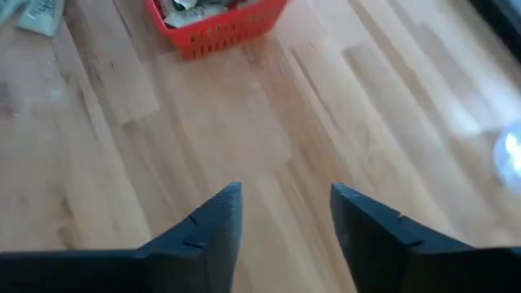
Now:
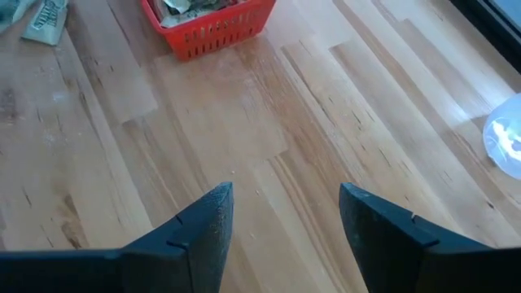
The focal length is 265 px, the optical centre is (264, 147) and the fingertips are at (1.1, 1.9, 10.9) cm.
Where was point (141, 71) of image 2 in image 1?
[143, 68]
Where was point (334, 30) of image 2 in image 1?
[346, 30]
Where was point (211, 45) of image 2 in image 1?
[217, 45]
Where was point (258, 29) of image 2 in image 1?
[267, 28]
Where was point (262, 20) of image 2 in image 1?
[272, 20]
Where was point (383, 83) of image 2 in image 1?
[394, 91]
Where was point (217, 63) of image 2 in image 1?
[223, 63]
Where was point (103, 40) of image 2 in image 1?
[104, 33]
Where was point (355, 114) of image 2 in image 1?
[364, 124]
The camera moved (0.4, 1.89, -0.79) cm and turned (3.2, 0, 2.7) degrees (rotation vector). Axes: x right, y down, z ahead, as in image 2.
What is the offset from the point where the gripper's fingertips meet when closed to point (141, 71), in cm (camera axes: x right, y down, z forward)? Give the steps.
In image 1: (143, 68)
Lens distortion: small
With the camera's turn undone = (143, 68) rotated by (-3.2, 0, -2.7) degrees = (142, 90)
Parallax in y = 90 - 71 = 19 px
Pixels from centre = 90 - 147 = -57 px
Depth = (focal length × move down - pixels from centre × move ahead) / parallax = (265 × 1.89 - (-57) × (-0.79)) / 19 = (500.85 - 45.03) / 19 = 455.82 / 19 = 24.0 cm
Right of the camera ≈ -11.3 cm
Down from the camera ≈ -7.0 cm
From the fingertips = (right, down, depth) - fingertips = (-11.3, -7.0, 24.0) - (1.1, 1.9, 10.9) = (-12.4, -8.9, 13.1) cm
Between the fingers? no
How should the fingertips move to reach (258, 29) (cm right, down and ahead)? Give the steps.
In image 1: (267, 28)
Lens distortion: small
With the camera's turn undone = (267, 28) rotated by (-3.2, 0, -2.7) degrees = (262, 45)
Parallax in y = 45 - 29 = 16 px
Pixels from centre = 45 - 147 = -102 px
Depth = (focal length × move down - pixels from centre × move ahead) / parallax = (265 × 1.89 - (-102) × (-0.79)) / 16 = (500.85 - 80.58) / 16 = 420.27 / 16 = 26.3 cm
Right of the camera = (x - centre x) × depth / focal length = (258 - 264) × 26.3 / 265 = -0.6 cm
Down from the camera = (y - centre y) × depth / focal length = (29 - 147) × 26.3 / 265 = -11.7 cm
From the fingertips = (right, down, depth) - fingertips = (-0.6, -11.7, 26.3) - (1.1, 1.9, 10.9) = (-1.7, -13.6, 15.4) cm
Between the fingers? no
